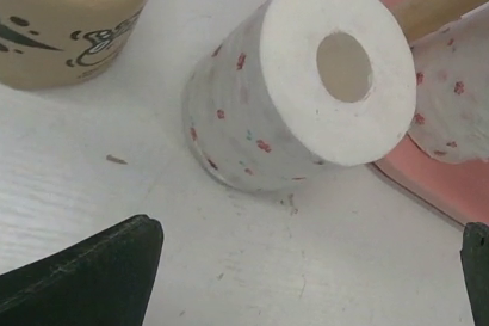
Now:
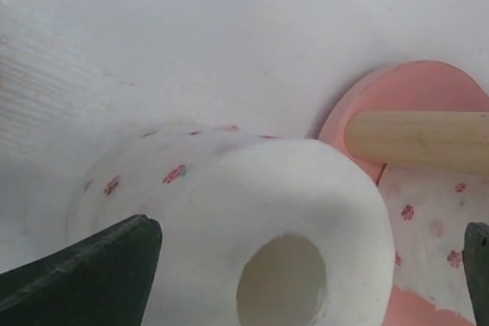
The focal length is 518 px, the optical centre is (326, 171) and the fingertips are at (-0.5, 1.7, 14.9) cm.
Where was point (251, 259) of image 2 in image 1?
[321, 42]
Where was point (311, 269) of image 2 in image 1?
[359, 60]
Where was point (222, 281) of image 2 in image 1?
[305, 51]
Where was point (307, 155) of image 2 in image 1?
out of view
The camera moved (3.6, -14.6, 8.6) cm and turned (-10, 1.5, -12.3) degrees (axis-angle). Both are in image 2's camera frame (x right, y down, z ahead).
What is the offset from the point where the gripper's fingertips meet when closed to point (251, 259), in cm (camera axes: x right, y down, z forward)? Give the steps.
In image 1: (321, 42)
Lens distortion: small
Without the rotation = (321, 42) rotated by (10, -1.5, 12.3) degrees = (346, -58)
Parallax in y = -58 - 259 = -317 px
Pixels from centre = -58 - 171 = -229 px
Depth = (focal length * move down - pixels from centre * move ahead) / parallax = (518 * (-14.6) - (-229) * 8.6) / (-317) = (-7562.8 - (-1969.4)) / (-317) = -5593.4 / (-317) = 17.6 cm
Right of the camera = (x - centre x) * depth / focal length = (251 - 326) * 17.6 / 518 = -2.5 cm
Down from the camera = (y - centre y) * depth / focal length = (259 - 171) * 17.6 / 518 = 3.0 cm
From the fingertips = (right, down, depth) - fingertips = (-2.5, 3.0, 17.6) - (-0.5, 1.7, 14.9) = (-2.0, 1.3, 2.7) cm
Would the fingertips close on that exact spot? no
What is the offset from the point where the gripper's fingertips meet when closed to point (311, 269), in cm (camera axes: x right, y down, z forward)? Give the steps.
In image 1: (359, 60)
Lens distortion: small
Without the rotation = (359, 60) rotated by (10, -1.5, 12.3) degrees = (381, -29)
Parallax in y = -29 - 269 = -298 px
Pixels from centre = -29 - 171 = -200 px
Depth = (focal length * move down - pixels from centre * move ahead) / parallax = (518 * (-14.6) - (-200) * 8.6) / (-298) = (-7562.8 - (-1720)) / (-298) = -5842.8 / (-298) = 19.6 cm
Right of the camera = (x - centre x) * depth / focal length = (311 - 326) * 19.6 / 518 = -0.6 cm
Down from the camera = (y - centre y) * depth / focal length = (269 - 171) * 19.6 / 518 = 3.7 cm
From the fingertips = (right, down, depth) - fingertips = (-0.6, 3.7, 19.6) - (-0.5, 1.7, 14.9) = (-0.1, 2.0, 4.7) cm
Would the fingertips close on that exact spot? no
